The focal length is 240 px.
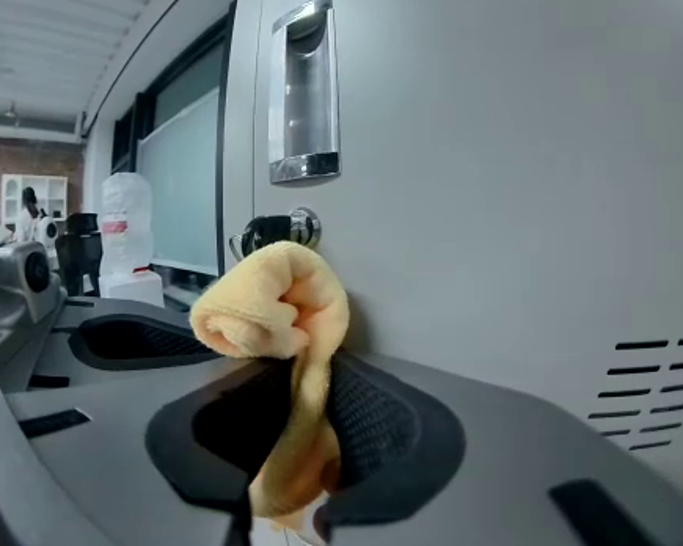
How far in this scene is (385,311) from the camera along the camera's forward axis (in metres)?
0.103

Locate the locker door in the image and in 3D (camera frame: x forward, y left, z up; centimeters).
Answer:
(509,141), at (6.9, -6.2, 4.3)

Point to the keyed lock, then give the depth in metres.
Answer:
[275, 232], 0.108 metres

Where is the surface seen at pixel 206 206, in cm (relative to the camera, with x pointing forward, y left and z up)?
(136.1, 88.6, 42.0)

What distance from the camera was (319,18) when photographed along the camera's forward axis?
8.2cm

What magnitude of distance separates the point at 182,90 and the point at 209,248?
1543 mm

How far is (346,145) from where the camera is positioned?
9.5cm

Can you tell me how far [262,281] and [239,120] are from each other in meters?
0.104

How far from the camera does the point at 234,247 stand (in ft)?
0.438

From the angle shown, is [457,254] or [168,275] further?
[168,275]

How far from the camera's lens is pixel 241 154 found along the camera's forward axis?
12.2cm

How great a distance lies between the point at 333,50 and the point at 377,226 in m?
0.090

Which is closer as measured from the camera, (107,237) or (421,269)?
(421,269)

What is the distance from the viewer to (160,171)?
161.6 centimetres

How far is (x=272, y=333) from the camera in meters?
0.094

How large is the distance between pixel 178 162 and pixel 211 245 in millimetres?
795

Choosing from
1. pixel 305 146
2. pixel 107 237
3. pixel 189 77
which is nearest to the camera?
pixel 305 146

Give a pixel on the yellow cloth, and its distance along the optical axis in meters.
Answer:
(269, 298), 0.094 meters

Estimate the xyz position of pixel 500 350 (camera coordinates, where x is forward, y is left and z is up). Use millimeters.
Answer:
(85, -61, -31)

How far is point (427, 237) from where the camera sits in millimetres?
89
